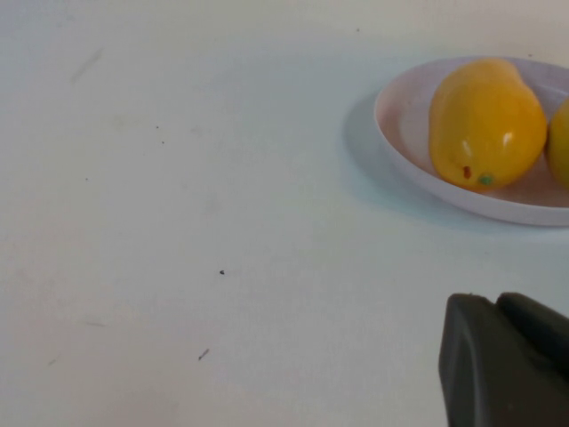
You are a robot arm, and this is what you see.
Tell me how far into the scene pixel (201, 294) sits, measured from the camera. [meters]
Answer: Looks like 0.275 m.
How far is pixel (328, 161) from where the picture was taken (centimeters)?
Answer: 36.0 cm, roughly.
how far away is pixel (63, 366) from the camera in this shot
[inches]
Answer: It's about 9.6 in away.
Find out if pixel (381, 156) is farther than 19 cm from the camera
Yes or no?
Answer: Yes.
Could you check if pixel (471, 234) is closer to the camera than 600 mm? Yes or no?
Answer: Yes.
